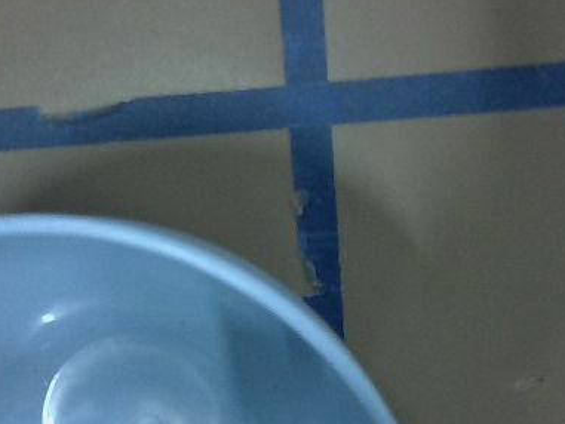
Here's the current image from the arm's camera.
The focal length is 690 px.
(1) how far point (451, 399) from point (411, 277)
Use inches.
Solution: 1.3
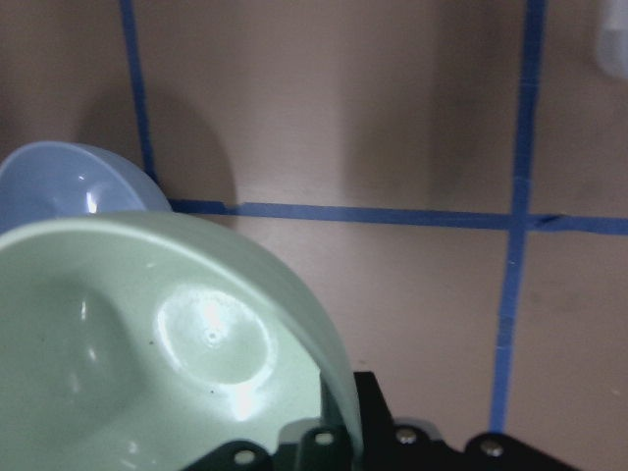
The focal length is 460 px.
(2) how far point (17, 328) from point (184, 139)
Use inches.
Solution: 7.3
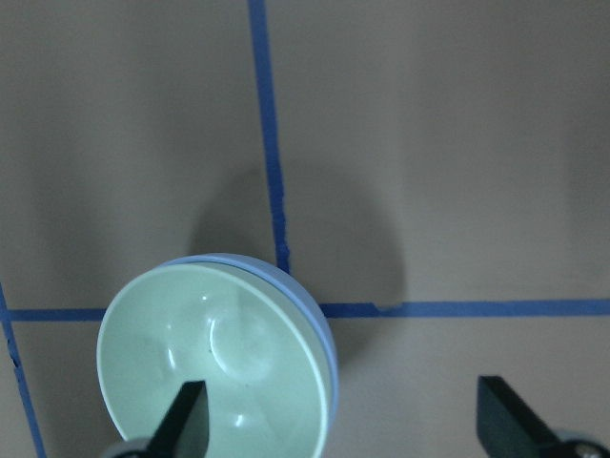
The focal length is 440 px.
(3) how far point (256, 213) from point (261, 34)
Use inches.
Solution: 4.1
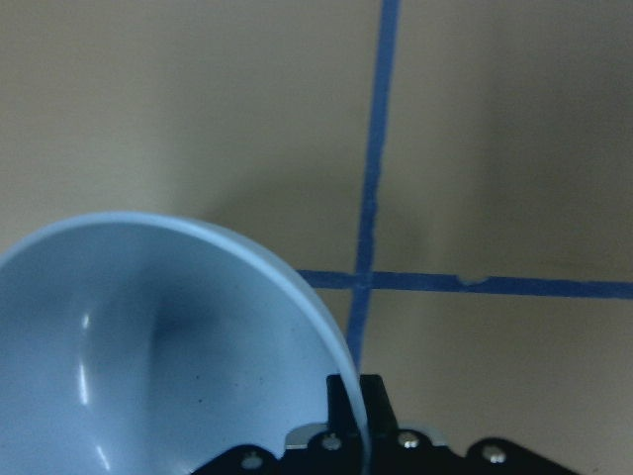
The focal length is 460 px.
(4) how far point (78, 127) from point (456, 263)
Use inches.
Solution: 8.5
